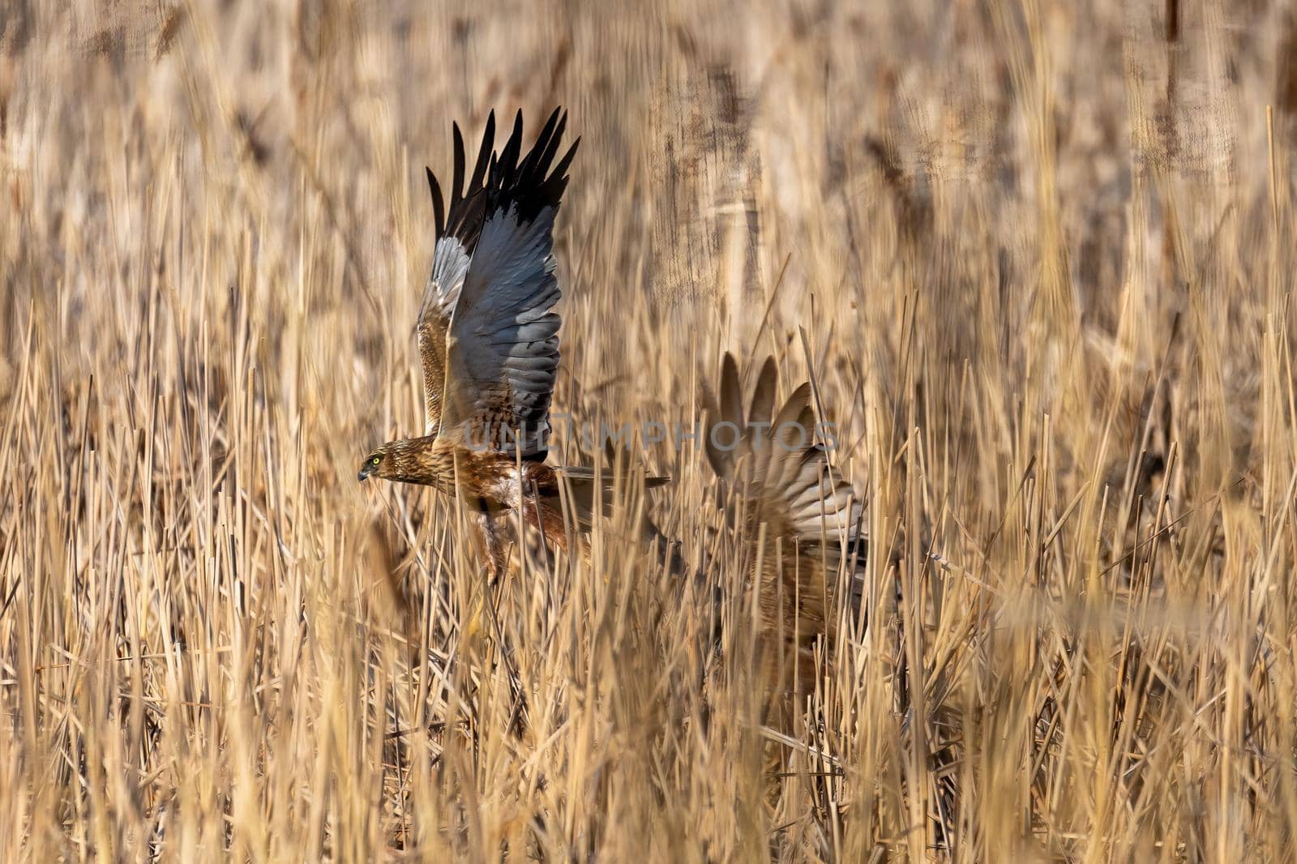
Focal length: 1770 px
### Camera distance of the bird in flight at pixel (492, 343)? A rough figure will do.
approx. 2.6 m

